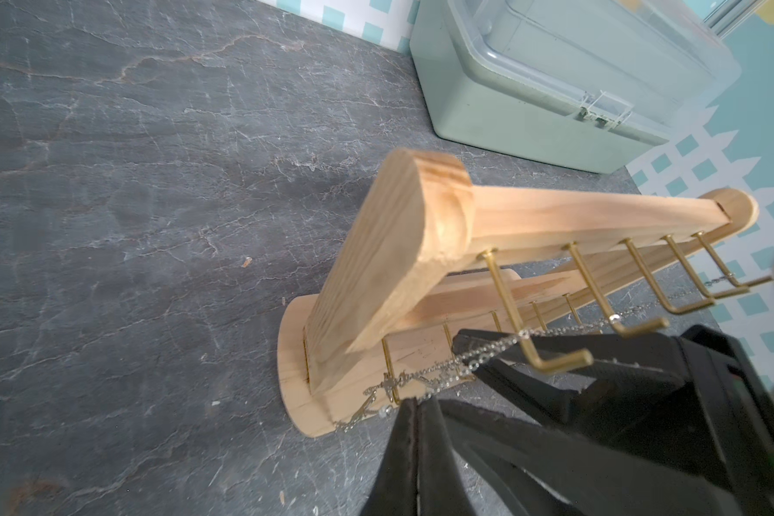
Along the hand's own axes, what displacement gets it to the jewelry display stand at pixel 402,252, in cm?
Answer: left 0 cm, up 6 cm, back 1 cm
